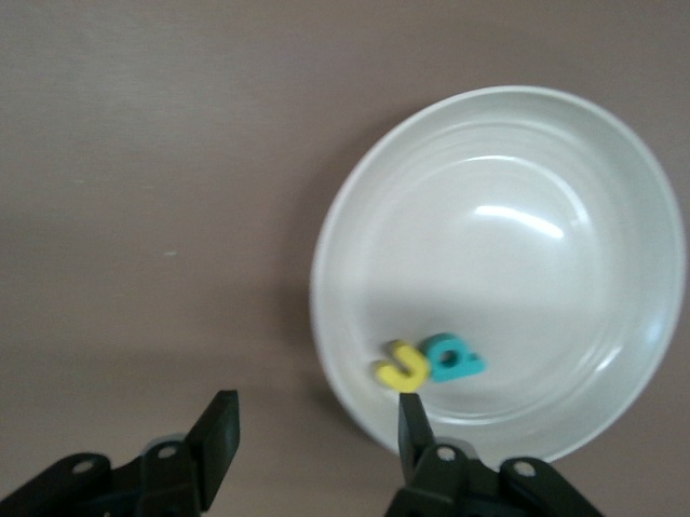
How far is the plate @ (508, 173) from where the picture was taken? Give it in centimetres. 22.1 centimeters
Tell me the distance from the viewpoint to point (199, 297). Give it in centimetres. 21.5 centimeters
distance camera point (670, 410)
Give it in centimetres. 26.0 centimeters
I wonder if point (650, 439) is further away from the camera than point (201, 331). yes
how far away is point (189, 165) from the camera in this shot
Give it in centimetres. 20.6 centimeters
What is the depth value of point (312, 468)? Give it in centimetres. 23.5 centimeters
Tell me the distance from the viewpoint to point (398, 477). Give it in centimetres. 24.3 centimeters
